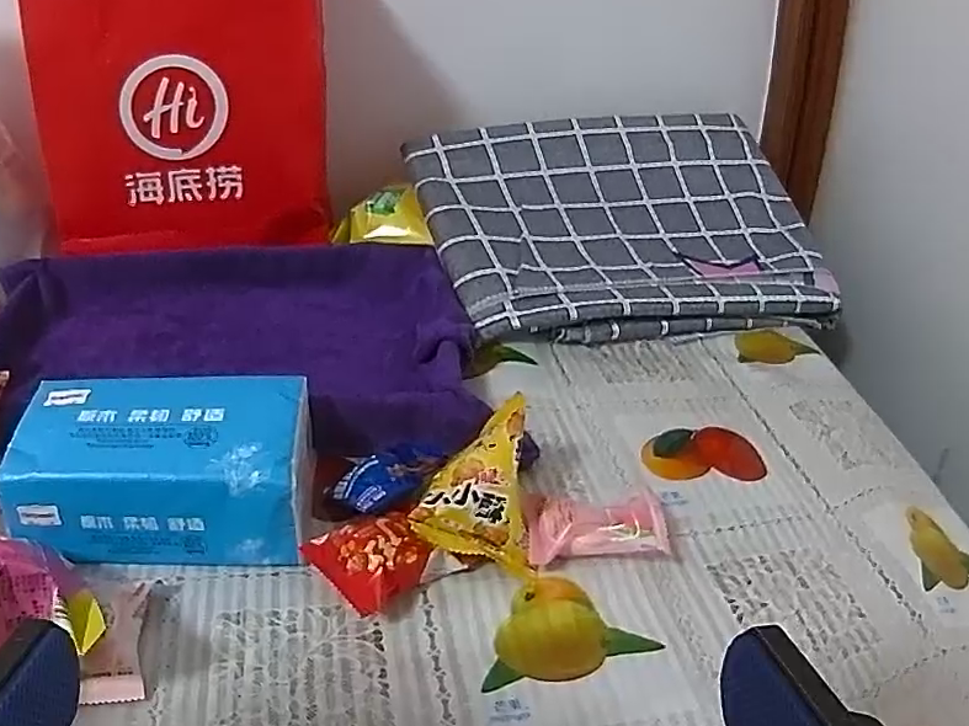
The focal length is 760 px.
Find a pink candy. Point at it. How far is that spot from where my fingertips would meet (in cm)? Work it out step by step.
Where the fingertips would meet: at (406, 619), depth ≈ 12.9 cm
Pink candy: at (602, 527), depth ≈ 35.6 cm
Ahead = object depth - fingertip depth = 35.6 - 12.9 = 22.7 cm
Right of the fingertips ≈ 9.7 cm
Down from the fingertips ≈ 2.0 cm
Distance = √(ahead² + right² + down²) = √(22.7² + 9.7² + 2.0²) = 24.8 cm
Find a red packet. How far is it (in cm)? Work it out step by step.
Location: (373, 558)
Edge pixels: (362, 519), (401, 592)
Apparent size = √((401 - 362)² + (592 - 519)²) = 83 px
True size ≈ 3.9 cm
Depth = focal length × true size / apparent size = 760 × 3.9 / 83 = 35.7 cm
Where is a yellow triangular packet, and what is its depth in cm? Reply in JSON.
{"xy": [479, 497], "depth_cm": 35.4}
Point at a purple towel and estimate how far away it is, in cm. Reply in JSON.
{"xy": [224, 325], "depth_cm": 55.0}
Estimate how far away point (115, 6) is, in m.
0.465
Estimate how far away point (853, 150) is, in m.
0.615
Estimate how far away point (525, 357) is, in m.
0.519
